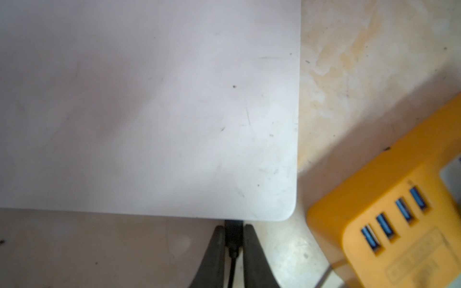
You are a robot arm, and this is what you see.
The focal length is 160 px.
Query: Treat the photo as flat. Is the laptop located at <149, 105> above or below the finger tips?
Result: Above
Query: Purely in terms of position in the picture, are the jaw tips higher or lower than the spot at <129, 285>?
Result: Higher
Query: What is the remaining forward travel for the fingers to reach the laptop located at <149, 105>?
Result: Approximately 2.6 cm
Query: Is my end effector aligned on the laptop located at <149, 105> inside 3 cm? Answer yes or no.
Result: No
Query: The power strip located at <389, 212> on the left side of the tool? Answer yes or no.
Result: No
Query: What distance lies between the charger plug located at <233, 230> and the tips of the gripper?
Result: Approximately 0.6 cm
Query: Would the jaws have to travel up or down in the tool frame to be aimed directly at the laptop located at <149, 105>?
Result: Up
